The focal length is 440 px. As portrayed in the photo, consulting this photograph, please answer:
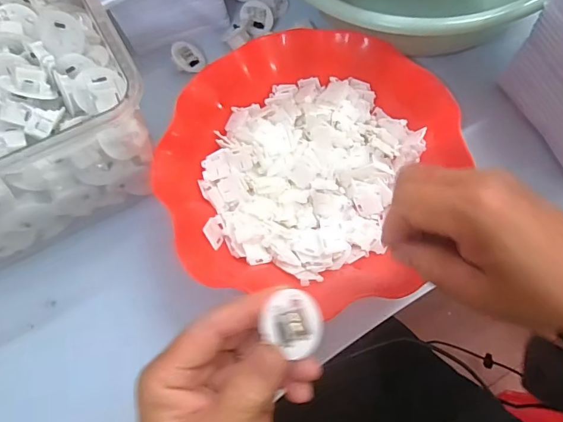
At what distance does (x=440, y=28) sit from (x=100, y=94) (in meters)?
0.251

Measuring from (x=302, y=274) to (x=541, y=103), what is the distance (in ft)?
0.806

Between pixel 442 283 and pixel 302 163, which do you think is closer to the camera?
pixel 442 283

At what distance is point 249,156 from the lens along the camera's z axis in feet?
1.166

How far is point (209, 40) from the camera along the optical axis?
0.448 meters

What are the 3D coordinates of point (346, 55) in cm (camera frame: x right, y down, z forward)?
(5.6, -13.0, 35.9)

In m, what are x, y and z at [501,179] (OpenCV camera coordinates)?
(0.104, -0.015, 0.196)

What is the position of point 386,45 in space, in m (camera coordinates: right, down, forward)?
(0.086, -0.134, 0.344)

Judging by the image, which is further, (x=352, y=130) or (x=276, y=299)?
(x=352, y=130)

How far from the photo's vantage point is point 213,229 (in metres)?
0.334

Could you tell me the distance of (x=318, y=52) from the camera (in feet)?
1.189

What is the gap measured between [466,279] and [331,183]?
169 mm

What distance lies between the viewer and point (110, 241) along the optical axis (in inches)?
15.45

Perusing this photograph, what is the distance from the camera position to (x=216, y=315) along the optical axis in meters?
0.223

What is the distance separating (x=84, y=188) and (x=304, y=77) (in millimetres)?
192

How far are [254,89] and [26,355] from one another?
268 mm

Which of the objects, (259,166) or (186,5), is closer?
(259,166)

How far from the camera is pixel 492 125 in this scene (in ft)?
1.286

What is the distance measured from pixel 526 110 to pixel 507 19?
0.296 ft

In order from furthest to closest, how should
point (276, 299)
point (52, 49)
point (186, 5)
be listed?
point (186, 5) → point (52, 49) → point (276, 299)

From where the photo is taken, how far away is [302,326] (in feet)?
0.740

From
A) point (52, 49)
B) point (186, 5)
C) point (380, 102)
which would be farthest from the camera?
point (186, 5)

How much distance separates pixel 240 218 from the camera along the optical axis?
34.3cm
